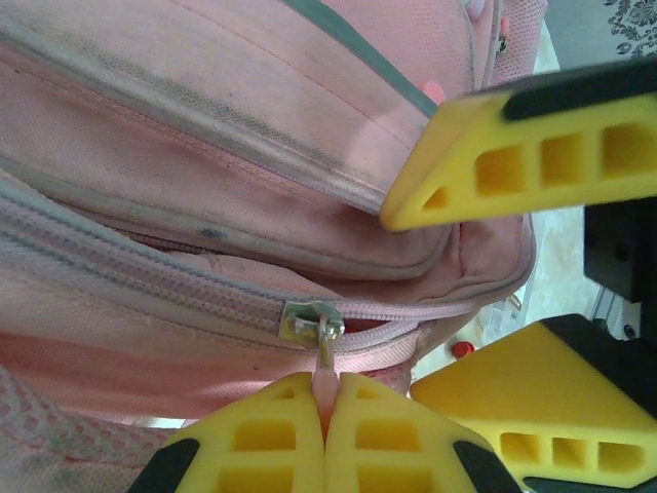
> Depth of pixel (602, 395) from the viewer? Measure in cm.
about 11.0 centimeters
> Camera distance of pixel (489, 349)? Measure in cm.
about 13.9 centimeters
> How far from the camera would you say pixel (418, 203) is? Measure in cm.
about 9.4 centimeters
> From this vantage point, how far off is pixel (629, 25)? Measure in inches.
about 18.2 inches
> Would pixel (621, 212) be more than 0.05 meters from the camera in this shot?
yep
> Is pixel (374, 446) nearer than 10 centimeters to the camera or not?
yep
